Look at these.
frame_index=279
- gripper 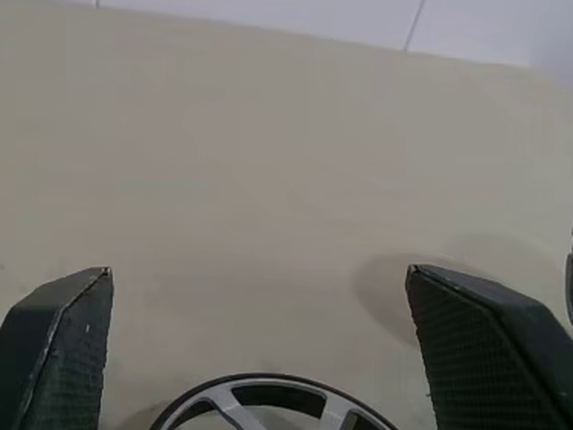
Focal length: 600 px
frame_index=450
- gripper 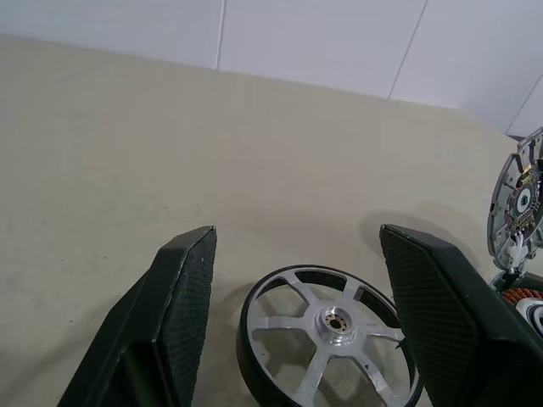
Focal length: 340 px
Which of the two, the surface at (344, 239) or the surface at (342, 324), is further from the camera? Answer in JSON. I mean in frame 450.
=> {"estimate": "surface at (344, 239)"}
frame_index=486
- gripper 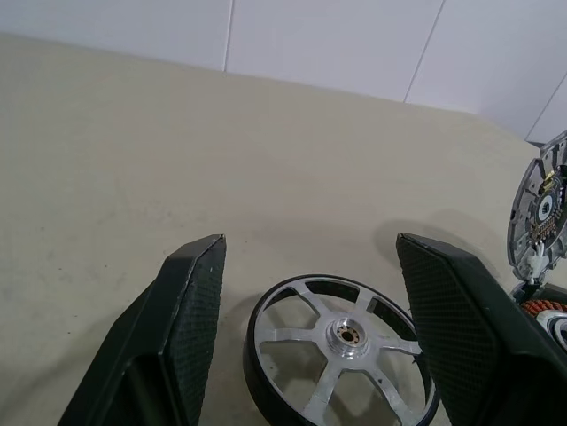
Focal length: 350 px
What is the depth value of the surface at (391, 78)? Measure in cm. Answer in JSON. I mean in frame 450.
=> {"estimate_cm": 74.0}
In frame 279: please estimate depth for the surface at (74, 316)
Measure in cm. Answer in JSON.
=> {"estimate_cm": 7.7}
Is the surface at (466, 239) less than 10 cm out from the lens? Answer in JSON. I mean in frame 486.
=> {"estimate": false}
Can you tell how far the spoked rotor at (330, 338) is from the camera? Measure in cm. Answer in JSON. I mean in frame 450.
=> {"estimate_cm": 14.6}
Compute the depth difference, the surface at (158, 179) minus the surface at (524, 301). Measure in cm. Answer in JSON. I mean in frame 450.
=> {"estimate_cm": 7.3}
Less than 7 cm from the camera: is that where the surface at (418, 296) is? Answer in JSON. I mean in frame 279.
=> {"estimate": false}
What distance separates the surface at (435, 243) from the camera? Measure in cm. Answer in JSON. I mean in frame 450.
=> {"estimate_cm": 8.0}
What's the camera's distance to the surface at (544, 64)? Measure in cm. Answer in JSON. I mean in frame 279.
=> {"estimate_cm": 89.5}
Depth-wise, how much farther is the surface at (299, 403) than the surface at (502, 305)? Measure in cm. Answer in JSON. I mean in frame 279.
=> {"estimate_cm": 10.0}
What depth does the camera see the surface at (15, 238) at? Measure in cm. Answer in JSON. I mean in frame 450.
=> {"estimate_cm": 19.2}
